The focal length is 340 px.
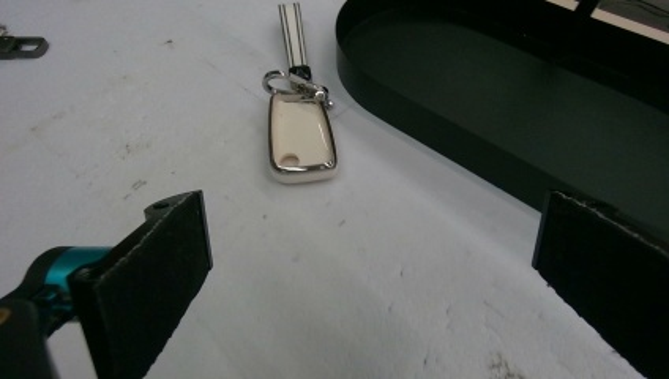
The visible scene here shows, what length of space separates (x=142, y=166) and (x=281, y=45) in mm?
147

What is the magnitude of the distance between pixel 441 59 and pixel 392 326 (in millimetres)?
208

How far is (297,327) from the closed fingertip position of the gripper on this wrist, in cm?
8.4

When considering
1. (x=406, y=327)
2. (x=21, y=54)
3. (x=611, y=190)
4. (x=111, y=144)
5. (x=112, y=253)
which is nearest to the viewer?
(x=112, y=253)

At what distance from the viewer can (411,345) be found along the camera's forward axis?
16.0 centimetres

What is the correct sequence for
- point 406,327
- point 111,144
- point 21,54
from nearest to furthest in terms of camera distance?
point 406,327
point 111,144
point 21,54

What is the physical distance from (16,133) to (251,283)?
0.666 ft

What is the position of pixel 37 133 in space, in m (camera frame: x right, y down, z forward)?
(-0.203, -0.038, 0.233)

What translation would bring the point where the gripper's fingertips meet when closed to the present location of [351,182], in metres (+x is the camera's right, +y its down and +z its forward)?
(0.001, -0.010, 0.097)

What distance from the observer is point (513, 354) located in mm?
157

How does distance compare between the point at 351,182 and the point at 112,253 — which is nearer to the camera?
the point at 112,253

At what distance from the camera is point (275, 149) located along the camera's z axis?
0.678 ft

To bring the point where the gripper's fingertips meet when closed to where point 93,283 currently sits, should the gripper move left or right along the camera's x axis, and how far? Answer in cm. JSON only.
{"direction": "left", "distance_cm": 4.7}

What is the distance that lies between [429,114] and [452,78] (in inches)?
2.97

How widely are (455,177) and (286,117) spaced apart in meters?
0.11

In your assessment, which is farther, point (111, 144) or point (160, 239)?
point (111, 144)

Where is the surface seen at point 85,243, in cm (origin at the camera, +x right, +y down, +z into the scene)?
(-13.7, 3.0, 18.8)

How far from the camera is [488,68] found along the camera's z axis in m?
0.26

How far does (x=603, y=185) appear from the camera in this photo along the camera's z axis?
0.21 m

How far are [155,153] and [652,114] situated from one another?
13.33 inches

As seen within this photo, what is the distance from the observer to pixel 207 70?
26.7 cm

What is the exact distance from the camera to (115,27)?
0.30 metres

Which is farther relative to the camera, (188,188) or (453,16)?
(453,16)

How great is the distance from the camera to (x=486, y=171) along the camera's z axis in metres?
0.20

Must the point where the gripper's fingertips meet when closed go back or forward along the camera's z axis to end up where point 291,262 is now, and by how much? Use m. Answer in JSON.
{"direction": "forward", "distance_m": 0.069}

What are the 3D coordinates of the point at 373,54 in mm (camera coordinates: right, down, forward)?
(31, -108, 275)

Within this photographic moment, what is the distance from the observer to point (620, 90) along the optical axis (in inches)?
9.79
